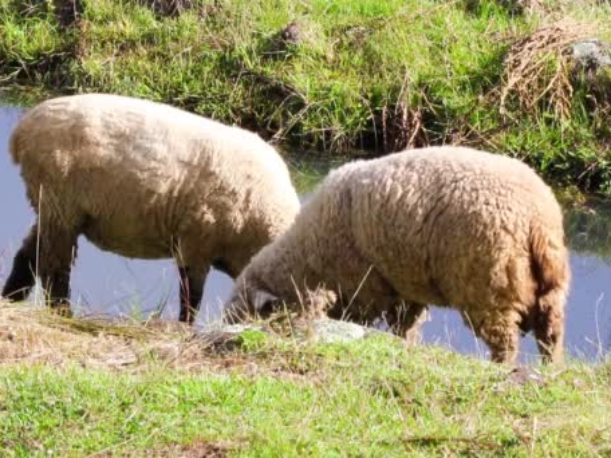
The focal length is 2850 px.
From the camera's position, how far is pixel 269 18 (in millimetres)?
31435

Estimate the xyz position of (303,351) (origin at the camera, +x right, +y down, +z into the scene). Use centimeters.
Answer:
(-1, 55, 1271)

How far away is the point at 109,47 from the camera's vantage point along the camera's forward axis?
1229 inches

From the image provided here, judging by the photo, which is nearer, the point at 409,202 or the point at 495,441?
the point at 495,441

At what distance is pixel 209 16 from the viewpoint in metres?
31.8

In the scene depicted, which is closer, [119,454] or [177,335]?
[119,454]

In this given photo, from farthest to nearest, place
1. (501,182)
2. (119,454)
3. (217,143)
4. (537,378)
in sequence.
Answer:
(217,143) → (501,182) → (537,378) → (119,454)

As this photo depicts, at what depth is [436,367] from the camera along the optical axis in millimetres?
12491

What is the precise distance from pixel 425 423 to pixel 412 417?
292 mm

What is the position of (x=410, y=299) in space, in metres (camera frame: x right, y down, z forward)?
(0.60, 0.40, 16.27)

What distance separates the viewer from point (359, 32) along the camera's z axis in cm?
3054

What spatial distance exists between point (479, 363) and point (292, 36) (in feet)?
56.7

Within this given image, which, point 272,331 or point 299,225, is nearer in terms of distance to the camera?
point 272,331

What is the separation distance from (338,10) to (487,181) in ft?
56.5

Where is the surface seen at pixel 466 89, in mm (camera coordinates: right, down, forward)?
(1612, -1398, 28472)

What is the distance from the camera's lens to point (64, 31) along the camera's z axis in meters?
32.1

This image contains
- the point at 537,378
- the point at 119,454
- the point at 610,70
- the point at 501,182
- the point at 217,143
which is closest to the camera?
the point at 119,454

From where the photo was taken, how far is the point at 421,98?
28.2 m

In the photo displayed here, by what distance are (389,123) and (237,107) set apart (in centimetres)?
169

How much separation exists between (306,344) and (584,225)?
12808mm

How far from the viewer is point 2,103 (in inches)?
1207

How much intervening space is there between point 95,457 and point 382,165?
591cm

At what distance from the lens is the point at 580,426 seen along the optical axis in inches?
425
